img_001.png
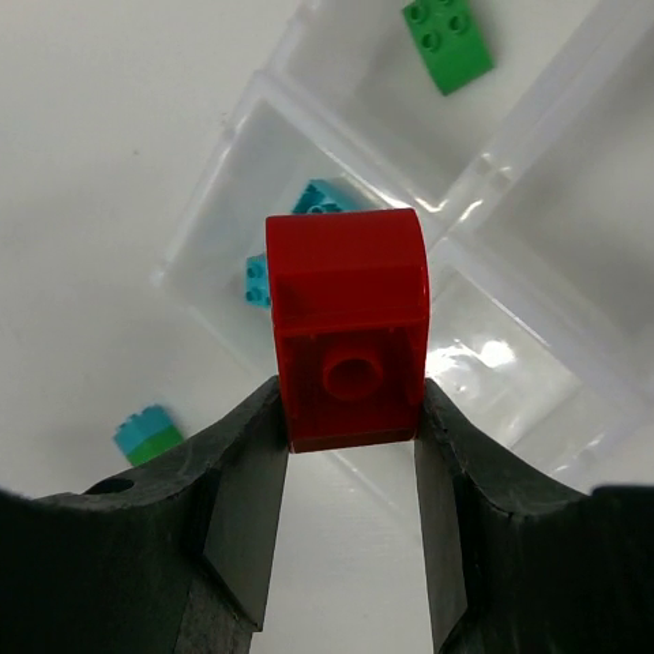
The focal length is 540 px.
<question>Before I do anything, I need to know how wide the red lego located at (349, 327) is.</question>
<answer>about 31 millimeters</answer>
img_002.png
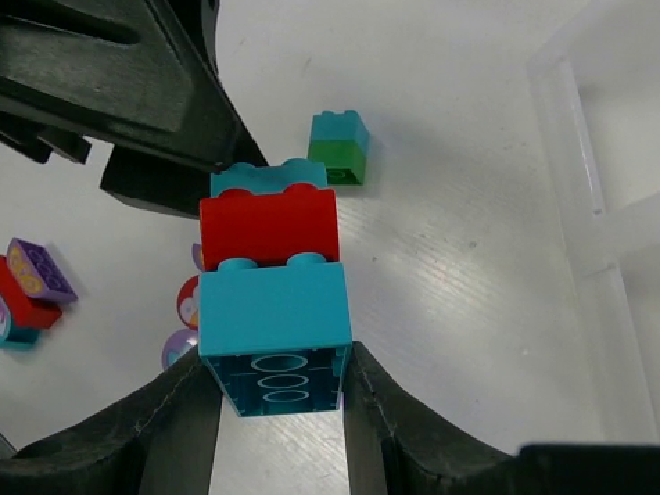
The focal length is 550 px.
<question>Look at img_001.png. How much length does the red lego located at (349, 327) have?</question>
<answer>about 55 millimeters</answer>
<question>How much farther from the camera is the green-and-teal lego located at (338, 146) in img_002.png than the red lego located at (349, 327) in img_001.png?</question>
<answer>247 millimeters</answer>
